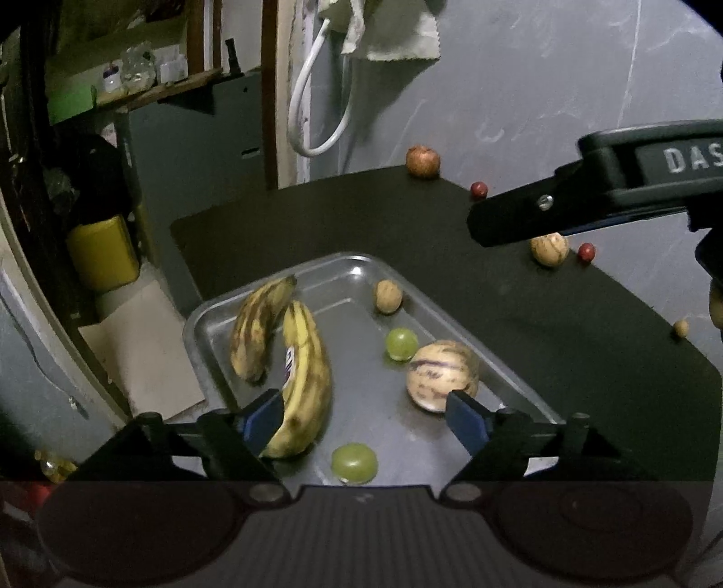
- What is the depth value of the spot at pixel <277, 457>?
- 18.5 centimetres.
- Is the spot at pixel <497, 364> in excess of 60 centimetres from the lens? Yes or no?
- No.
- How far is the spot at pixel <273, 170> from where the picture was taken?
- 81.8 centimetres.
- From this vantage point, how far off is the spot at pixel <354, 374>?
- 25.8 centimetres.
